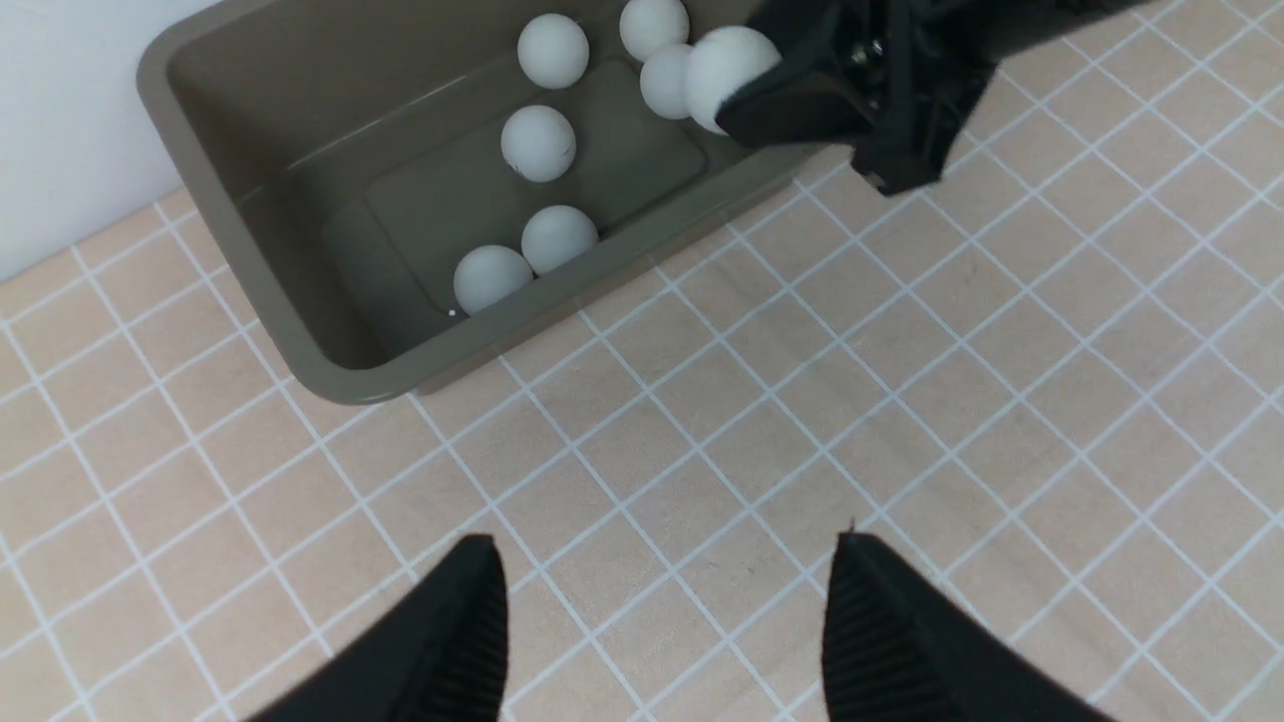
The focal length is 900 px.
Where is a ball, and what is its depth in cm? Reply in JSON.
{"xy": [537, 138], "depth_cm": 47.2}
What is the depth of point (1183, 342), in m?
0.466
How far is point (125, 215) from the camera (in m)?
0.503
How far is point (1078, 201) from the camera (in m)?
0.499
